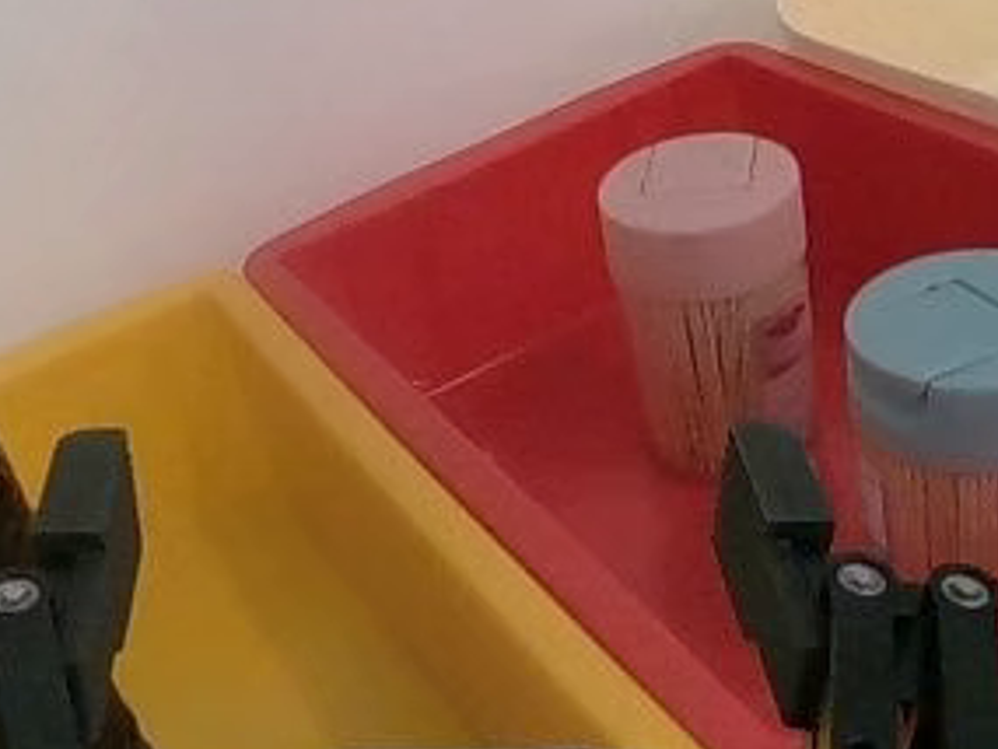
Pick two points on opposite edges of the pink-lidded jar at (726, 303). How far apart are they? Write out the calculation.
Real span ~ 4.5 cm
Opposite edges: (620, 315), (808, 294)
Span in pixels = sqrt((808 - 620)**2 + (315 - 294)**2) = 189 px
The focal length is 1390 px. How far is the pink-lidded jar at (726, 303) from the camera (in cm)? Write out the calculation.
Distance = focal length * real span / span in pixels = 1390 * 4.5 / 189 = 33.1 cm
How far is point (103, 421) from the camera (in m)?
0.374
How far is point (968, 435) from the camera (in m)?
0.252
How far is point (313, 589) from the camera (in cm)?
35.3
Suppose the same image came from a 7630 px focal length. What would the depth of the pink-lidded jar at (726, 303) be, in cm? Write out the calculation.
Distance = focal length * real span / span in pixels = 7630 * 4.5 / 189 = 181.7 cm
